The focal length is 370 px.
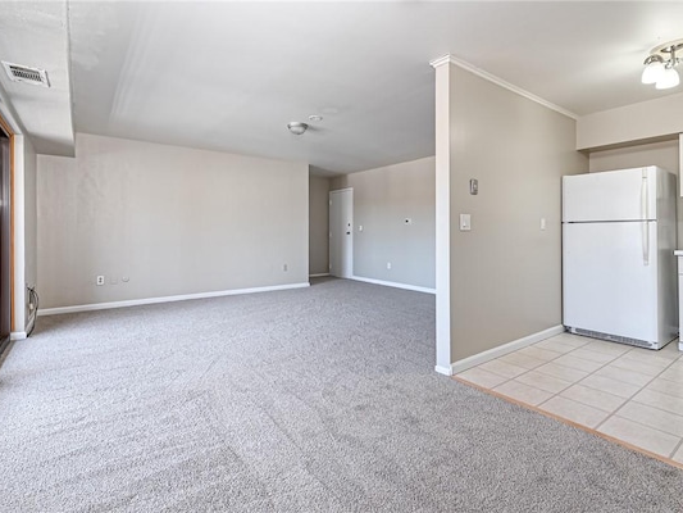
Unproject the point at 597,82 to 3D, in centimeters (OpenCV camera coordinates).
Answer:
(217, -147, 315)

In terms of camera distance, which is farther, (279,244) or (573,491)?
(279,244)

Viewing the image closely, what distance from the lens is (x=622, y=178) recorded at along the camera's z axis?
3422 millimetres

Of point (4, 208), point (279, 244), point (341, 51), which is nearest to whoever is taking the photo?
point (341, 51)

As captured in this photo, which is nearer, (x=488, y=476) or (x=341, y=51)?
(x=488, y=476)

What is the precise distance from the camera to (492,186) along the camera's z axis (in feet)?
10.0

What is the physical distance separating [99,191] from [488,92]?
16.1ft

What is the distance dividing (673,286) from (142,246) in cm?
630

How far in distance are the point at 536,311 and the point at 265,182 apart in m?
4.70

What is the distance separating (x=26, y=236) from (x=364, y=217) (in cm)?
556

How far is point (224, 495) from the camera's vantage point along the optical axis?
1426 mm

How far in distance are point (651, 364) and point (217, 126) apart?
489cm

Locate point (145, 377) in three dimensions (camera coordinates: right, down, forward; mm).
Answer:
(-1402, 865, 2594)

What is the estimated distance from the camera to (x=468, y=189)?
2.85 meters

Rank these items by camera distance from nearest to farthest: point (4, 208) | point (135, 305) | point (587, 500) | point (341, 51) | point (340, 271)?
point (587, 500) → point (341, 51) → point (4, 208) → point (135, 305) → point (340, 271)

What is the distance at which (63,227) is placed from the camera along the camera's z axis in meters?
4.69

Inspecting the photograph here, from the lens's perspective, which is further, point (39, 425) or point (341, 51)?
point (341, 51)

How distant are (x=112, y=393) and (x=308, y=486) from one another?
1597mm

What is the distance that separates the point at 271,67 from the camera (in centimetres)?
285

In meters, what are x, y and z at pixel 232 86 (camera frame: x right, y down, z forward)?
(-0.97, -1.51, 3.23)

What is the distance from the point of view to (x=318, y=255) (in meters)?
8.58

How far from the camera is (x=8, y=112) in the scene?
115 inches

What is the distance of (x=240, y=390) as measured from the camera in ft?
7.87
